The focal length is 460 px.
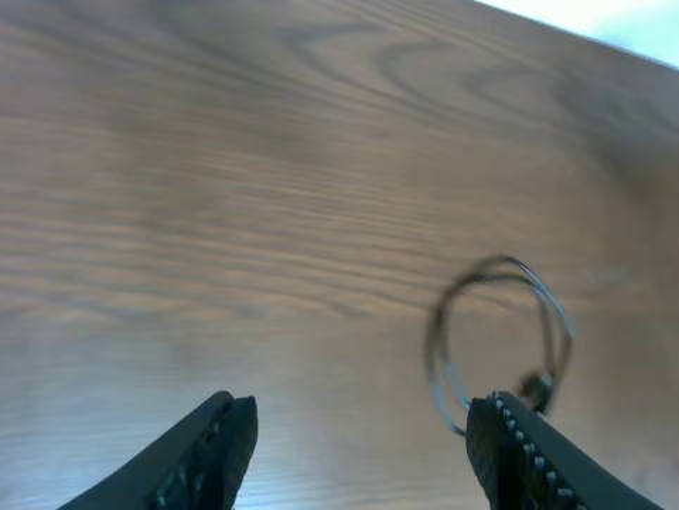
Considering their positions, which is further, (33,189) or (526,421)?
(33,189)

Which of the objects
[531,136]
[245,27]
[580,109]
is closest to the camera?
[245,27]

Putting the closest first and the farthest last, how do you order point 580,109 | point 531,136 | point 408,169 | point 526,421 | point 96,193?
point 526,421 → point 96,193 → point 408,169 → point 531,136 → point 580,109

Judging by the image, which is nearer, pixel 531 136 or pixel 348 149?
pixel 348 149

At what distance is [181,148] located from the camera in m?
0.372

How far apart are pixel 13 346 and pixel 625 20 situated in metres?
0.707

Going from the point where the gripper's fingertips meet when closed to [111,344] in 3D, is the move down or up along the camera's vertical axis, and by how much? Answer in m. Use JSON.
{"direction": "down", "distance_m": 0.030}

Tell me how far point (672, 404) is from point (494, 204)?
0.352m

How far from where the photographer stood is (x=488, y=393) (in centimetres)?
44.8

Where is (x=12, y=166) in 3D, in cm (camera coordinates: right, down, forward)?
(-22.7, -6.1, 32.9)

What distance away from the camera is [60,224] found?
1.097 feet

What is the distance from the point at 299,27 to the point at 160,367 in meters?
0.317

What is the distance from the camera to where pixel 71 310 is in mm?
330

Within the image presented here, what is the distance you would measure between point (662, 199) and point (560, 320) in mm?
258

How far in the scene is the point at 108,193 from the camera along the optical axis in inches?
13.72

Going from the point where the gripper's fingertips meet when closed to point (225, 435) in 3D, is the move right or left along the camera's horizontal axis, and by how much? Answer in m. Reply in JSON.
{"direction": "left", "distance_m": 0.026}

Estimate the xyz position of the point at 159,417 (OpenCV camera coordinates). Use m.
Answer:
(-0.131, 0.118, 0.341)

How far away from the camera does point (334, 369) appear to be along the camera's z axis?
0.393m

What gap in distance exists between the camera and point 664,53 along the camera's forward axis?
610 millimetres

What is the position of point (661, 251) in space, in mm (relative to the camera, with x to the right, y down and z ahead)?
(421, -5, 576)

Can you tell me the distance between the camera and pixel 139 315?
0.345 meters

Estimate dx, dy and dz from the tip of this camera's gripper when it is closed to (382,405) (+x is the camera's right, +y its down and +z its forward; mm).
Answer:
(34, 100, 310)

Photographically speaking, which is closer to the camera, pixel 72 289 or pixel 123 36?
pixel 72 289

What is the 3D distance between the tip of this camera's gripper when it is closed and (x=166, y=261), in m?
0.296

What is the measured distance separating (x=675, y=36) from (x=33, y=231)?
748 millimetres

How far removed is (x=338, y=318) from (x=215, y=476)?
0.317 metres

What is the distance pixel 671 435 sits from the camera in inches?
21.21
